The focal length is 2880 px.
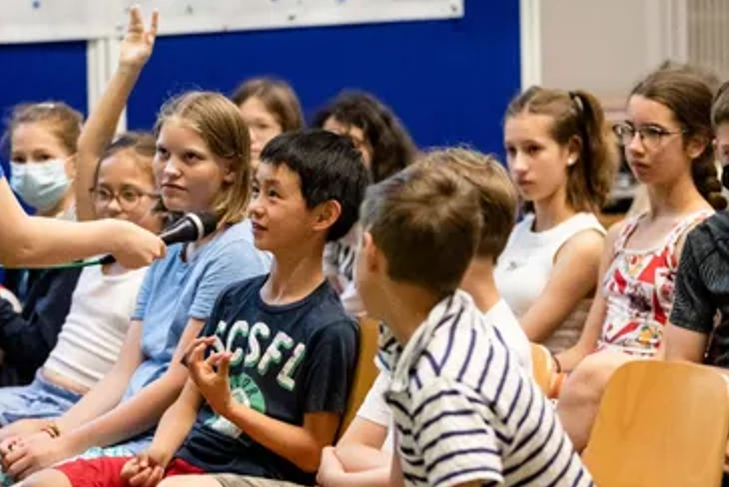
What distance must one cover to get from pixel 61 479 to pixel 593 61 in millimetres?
8018

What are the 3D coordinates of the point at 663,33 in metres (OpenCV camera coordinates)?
(1.38, -0.97, 13.30)

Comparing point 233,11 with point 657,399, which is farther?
point 233,11

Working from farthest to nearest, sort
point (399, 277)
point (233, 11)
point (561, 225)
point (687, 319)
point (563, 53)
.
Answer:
point (563, 53) → point (233, 11) → point (561, 225) → point (687, 319) → point (399, 277)

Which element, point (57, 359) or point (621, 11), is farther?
point (621, 11)

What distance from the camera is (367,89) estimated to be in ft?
33.0

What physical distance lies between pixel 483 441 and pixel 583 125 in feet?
9.59

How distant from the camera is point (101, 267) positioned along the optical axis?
6.80 metres

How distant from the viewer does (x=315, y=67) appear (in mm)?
10036

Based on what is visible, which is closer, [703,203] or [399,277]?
[399,277]

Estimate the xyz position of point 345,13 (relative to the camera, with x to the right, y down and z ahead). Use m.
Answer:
(-0.07, -0.80, 10.01)

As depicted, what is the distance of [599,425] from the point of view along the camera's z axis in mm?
4898

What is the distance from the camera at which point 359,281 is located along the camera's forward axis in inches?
160

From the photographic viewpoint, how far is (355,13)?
394 inches

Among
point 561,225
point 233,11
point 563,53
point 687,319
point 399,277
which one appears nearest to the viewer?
point 399,277

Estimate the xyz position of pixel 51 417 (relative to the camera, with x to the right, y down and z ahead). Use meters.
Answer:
(-0.72, 0.40, 6.59)

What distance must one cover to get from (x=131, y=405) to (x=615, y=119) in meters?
6.31

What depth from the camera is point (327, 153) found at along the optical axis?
5.62m

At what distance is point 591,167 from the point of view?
6713 mm

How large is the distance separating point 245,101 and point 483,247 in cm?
274

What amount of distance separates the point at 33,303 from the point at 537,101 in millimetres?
1508

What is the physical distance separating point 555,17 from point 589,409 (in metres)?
7.91

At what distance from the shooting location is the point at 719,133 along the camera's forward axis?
5.64m
